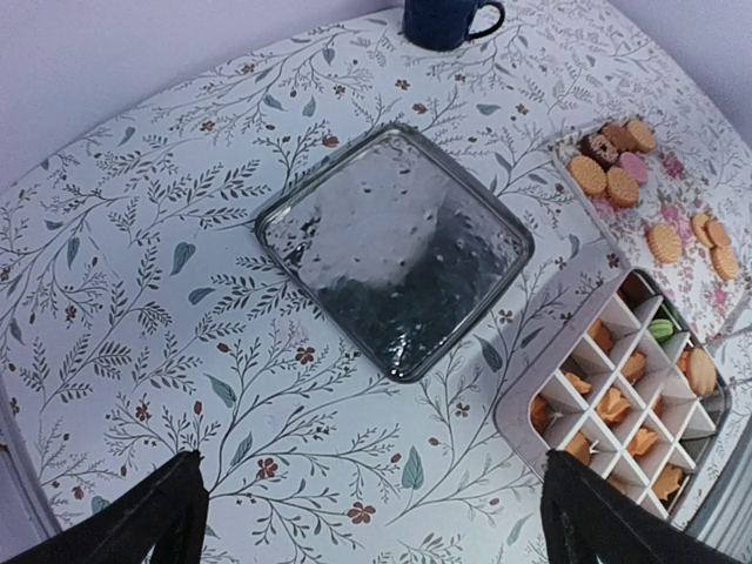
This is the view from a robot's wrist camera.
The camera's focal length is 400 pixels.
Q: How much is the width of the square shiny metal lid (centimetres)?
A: 19.0
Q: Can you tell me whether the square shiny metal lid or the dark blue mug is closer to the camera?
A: square shiny metal lid
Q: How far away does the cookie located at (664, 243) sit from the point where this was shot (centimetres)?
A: 35.6
